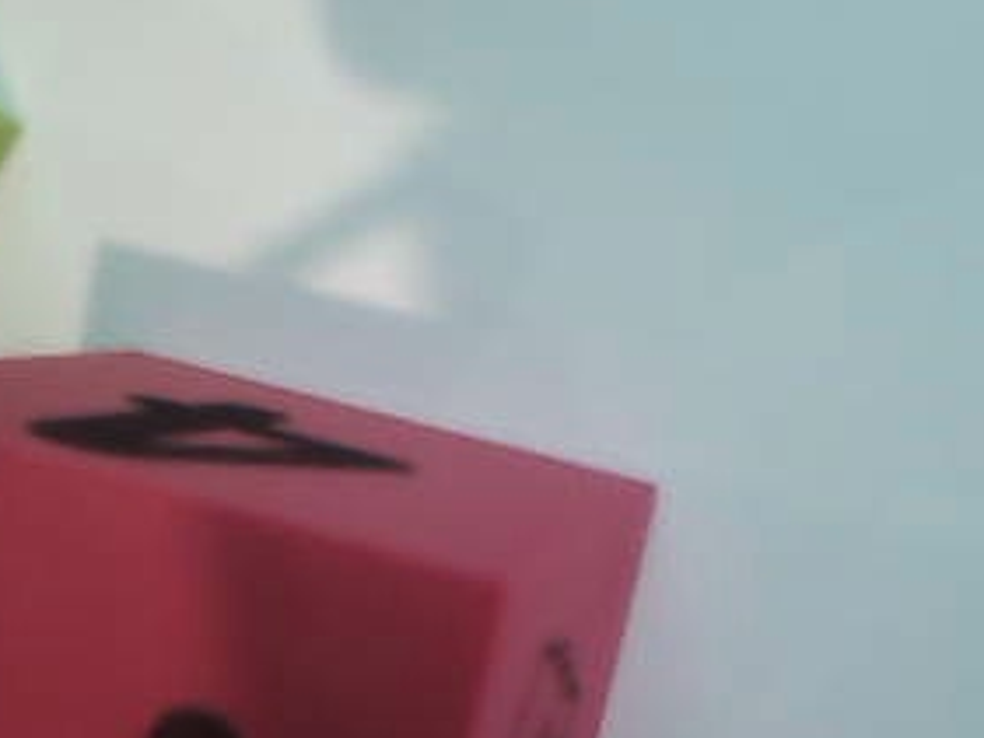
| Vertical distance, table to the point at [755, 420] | 0.0 inches |
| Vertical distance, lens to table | 5.4 inches |
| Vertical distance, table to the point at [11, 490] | 2.0 inches |
